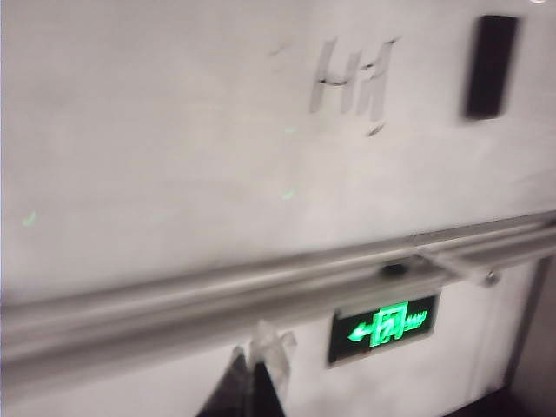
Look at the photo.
Out of the writing at column 352, row 78 and the whiteboard at column 174, row 130, which one is the farther away?
Options: the writing | the whiteboard
the writing

Can you tell me which is farther away, the spot at pixel column 17, row 37 or the dark rectangular block at column 491, row 66?
Options: the spot at pixel column 17, row 37 | the dark rectangular block at column 491, row 66
the dark rectangular block at column 491, row 66

How far back from the lens is the tray at column 174, row 313?
Options: 881 mm | 604 mm | 413 mm
413 mm

Find the distance between the spot at pixel column 67, row 324 and the camera.
Options: 363 mm | 770 mm | 1633 mm | 171 mm
363 mm

The spot at pixel column 109, row 258 is how far from the camera?
Options: 372 mm | 577 mm
372 mm

For the spot at pixel column 312, row 126 and the spot at pixel column 486, row 120, which is farther from the camera?
Options: the spot at pixel column 312, row 126 | the spot at pixel column 486, row 120
the spot at pixel column 486, row 120

Judging from the image, how far is the writing at column 352, row 78 from the dark rectangular block at column 491, row 66?
Options: 204 mm | 126 mm
204 mm

